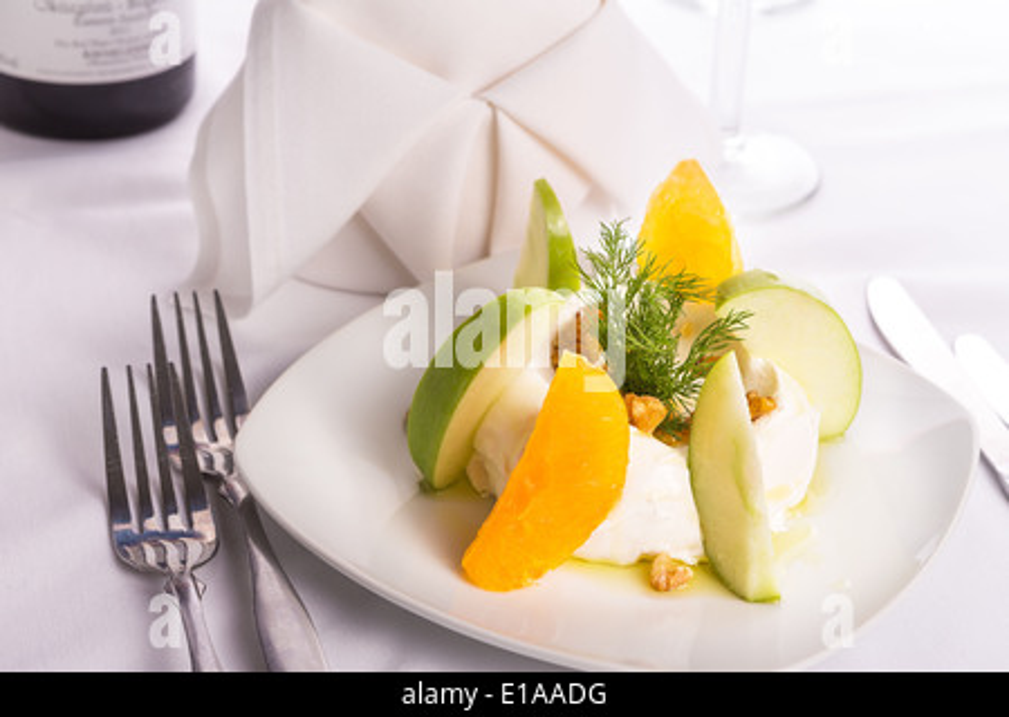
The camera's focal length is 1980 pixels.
From this vantage point, how far off is the plate rim in m? 0.480 m
From this vantage point, how far off is the yogurt cheese in m? 0.517 m
From this vantage point, how far off is the orange segment at (x=554, y=482) in m? 0.496 m
From this vantage point, how far off is the apple slice with green skin at (x=732, y=487) in m? 0.508 m
From this vantage point, how far off is the dill garnish in m? 0.544 m
From this vantage point, how far off is the silver fork at (x=232, y=485) in m? 0.548 m
